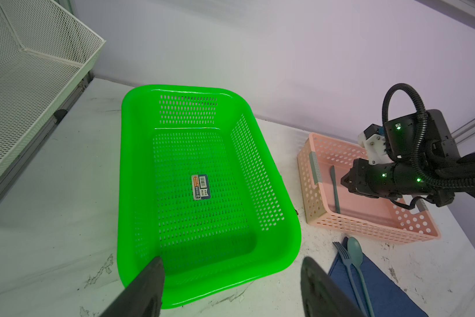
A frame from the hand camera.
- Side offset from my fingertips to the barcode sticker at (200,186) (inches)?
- 2.7 inches left
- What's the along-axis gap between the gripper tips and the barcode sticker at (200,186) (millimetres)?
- about 284 millimetres
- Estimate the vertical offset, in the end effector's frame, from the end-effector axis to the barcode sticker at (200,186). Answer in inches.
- 5.9 inches down
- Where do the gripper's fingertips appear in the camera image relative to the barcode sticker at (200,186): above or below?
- below
